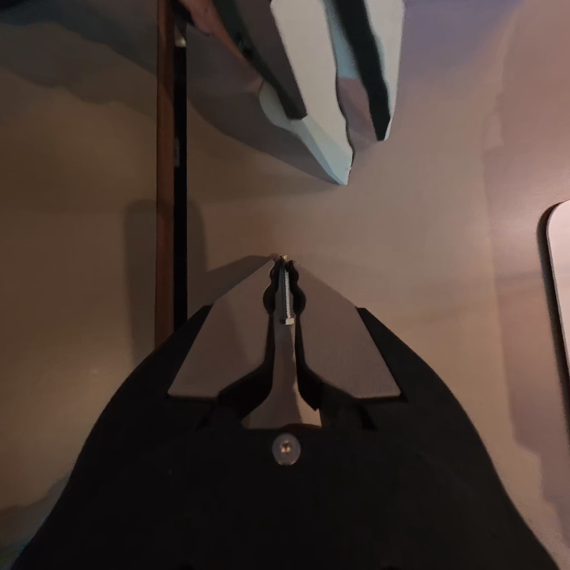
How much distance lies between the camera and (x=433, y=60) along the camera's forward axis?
193mm

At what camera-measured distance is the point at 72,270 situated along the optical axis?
6.18 inches

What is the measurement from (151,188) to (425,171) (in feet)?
0.664

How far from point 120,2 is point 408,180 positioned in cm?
25.1

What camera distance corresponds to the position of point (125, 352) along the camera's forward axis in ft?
0.508

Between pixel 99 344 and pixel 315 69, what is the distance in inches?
7.76

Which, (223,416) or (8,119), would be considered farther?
(8,119)

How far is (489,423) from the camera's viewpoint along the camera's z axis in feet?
0.549

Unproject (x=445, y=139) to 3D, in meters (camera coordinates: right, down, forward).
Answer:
(0.126, -0.114, 0.187)

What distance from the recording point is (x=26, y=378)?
0.149 metres

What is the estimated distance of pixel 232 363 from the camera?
0.072 metres

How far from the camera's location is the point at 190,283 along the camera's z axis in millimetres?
162

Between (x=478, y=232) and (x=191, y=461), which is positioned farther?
(x=478, y=232)

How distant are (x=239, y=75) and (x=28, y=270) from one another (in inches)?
7.85

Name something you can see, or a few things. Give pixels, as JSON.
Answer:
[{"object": "small silver bolt", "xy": [285, 293]}]

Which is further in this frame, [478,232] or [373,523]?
[478,232]

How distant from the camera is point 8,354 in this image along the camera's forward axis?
5.87 inches

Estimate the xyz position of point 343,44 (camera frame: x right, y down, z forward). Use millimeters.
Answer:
(33, -138, 137)
